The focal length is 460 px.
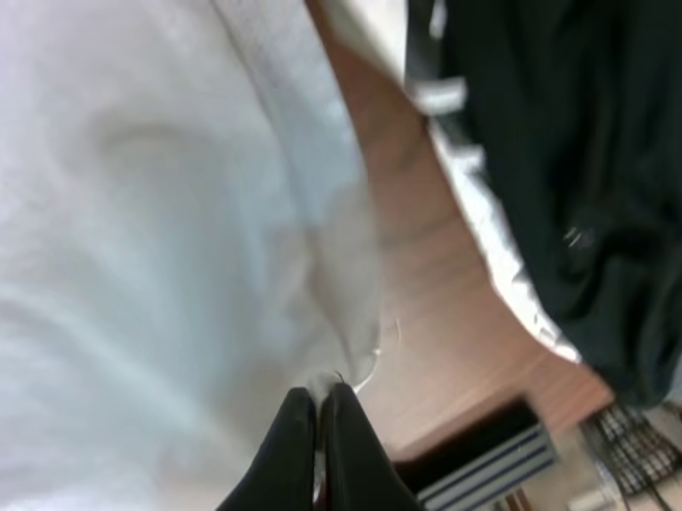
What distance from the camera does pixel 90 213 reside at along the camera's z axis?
7.20 inches

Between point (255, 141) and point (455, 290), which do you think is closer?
point (255, 141)

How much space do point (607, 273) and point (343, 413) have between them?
0.188 metres

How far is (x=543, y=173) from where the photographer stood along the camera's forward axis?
0.642 feet

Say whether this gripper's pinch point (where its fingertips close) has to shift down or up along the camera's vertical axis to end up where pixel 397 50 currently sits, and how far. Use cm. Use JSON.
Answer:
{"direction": "up", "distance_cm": 10.8}

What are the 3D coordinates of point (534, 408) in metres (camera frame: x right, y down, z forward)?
(0.138, 0.109, 0.336)

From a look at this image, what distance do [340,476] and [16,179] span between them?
178 millimetres

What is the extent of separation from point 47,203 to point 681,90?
0.247 meters

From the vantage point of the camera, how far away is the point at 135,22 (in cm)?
15.9

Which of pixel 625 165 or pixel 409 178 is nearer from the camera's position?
pixel 625 165

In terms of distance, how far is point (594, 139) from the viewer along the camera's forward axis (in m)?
0.184

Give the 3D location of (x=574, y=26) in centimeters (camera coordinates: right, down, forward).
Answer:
(8.4, -8.3, 16.9)

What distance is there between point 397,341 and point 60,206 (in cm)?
18.6

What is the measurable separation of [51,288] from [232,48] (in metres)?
0.125

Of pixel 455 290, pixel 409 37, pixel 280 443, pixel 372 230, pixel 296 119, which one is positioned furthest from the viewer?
pixel 455 290

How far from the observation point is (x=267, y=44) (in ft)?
0.568

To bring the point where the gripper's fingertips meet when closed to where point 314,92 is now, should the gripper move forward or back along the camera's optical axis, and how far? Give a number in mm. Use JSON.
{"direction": "forward", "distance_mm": 90}

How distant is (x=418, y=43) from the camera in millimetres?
165

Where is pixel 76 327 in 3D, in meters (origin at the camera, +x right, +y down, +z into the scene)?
(-0.117, 0.032, 0.197)

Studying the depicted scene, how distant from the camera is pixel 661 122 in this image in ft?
0.592

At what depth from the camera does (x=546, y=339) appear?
279 mm

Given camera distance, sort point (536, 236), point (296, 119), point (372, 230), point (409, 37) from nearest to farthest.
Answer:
1. point (409, 37)
2. point (296, 119)
3. point (536, 236)
4. point (372, 230)

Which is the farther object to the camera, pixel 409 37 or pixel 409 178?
pixel 409 178

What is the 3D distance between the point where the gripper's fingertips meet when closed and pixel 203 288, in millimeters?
120

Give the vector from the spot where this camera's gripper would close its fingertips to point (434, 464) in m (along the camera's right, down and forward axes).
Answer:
(0.071, 0.116, 0.240)

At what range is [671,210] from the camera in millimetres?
197

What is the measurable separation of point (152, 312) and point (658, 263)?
22.4 centimetres
